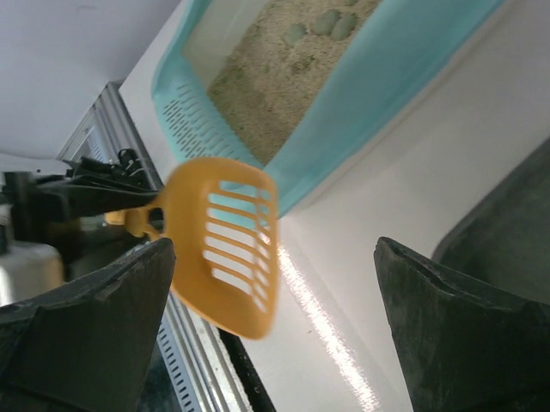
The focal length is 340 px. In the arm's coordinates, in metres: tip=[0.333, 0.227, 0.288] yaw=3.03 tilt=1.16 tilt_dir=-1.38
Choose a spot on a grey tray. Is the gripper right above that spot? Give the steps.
Grey tray: pixel (516, 232)
Going straight down, the gripper lands at: (409, 255)
Gap right in the image ≈ 0.100 m
Gap up in the image ≈ 0.020 m
Image right, in the arm's axes = (cos(yaw), sin(yaw)) = (cos(3.03), sin(3.03)) = (-0.994, 0.111)
Image up, in the arm's axes = (-sin(yaw), cos(yaw)) = (-0.111, -0.994)
Move = gap right × image right + gap up × image up = 0.100 × (-0.994, 0.111) + 0.020 × (-0.111, -0.994) = (-0.102, -0.009) m
Target = tip + move = (0.333, 0.227) + (-0.102, -0.009) = (0.231, 0.218) m
Length of the move = √((-0.102)² + (-0.009)²) = 0.102 m
Lined up (within 0.02 m)? 0.102 ≥ 0.02, so no
